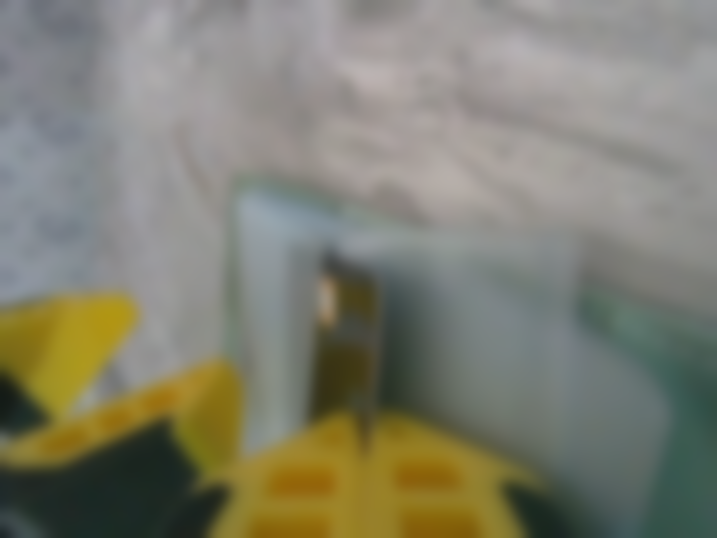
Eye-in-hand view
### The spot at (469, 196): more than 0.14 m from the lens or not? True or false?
False

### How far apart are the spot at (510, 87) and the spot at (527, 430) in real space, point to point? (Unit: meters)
0.061

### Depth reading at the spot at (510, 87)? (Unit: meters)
0.079

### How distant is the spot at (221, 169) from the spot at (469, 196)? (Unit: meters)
0.134

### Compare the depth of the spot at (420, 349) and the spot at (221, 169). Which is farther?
spot at (221, 169)

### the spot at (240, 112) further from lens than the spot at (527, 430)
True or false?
True

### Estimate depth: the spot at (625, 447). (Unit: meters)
0.064

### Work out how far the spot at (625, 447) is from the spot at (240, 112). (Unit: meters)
0.163

